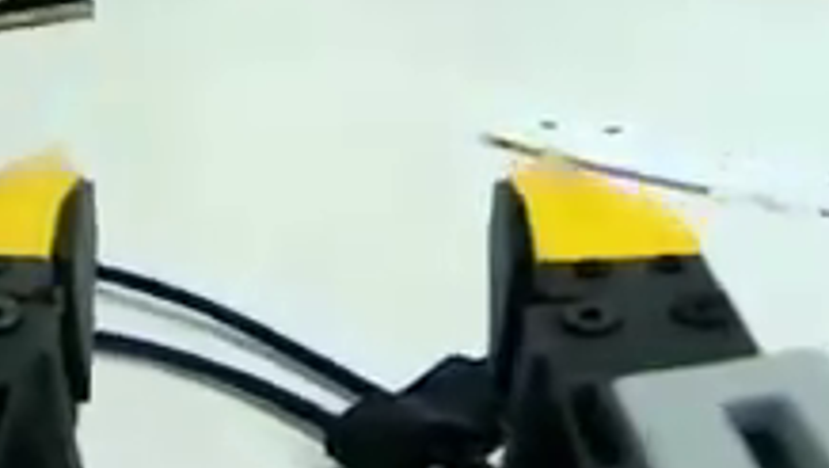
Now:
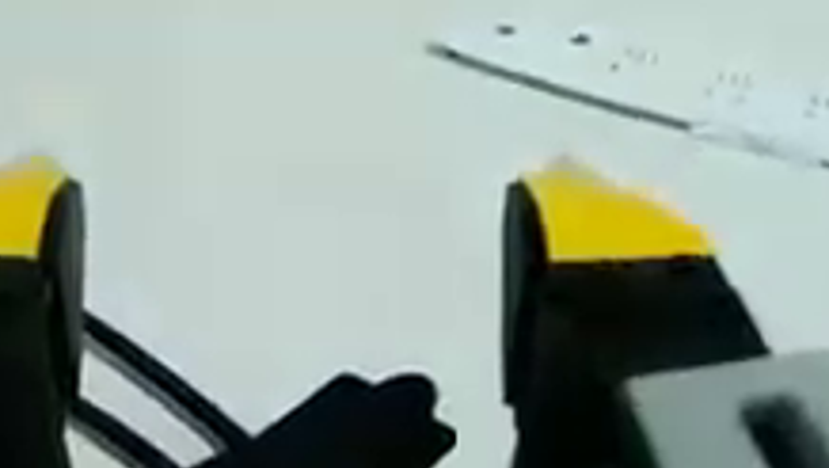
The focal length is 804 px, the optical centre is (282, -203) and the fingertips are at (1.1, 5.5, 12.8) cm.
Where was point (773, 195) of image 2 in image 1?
[778, 239]
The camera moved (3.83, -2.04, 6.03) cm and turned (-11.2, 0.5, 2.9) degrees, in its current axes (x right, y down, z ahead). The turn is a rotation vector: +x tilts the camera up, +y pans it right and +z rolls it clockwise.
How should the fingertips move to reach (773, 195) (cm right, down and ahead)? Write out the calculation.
Match in image 1: (778, 239)
Lens distortion: too large to triangulate
Depth by eye: about 20.5 cm
Right of the camera: about 16.2 cm
Down from the camera: about 13.2 cm
From the fingertips = (right, down, depth) - fingertips = (16.2, 13.2, 20.5) - (1.1, 5.5, 12.8) = (15.1, 7.7, 7.7) cm
Between the fingers? no
